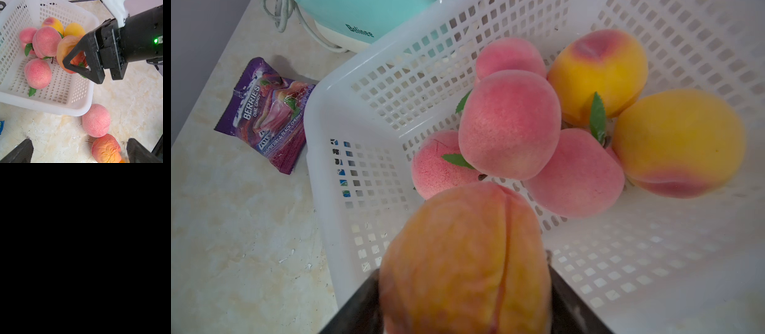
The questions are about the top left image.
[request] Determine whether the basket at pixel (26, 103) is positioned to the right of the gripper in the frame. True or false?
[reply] false
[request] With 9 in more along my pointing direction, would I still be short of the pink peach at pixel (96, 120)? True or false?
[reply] false
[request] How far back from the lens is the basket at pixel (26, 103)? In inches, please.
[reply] roughly 7.6 in
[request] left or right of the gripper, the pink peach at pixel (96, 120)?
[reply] right
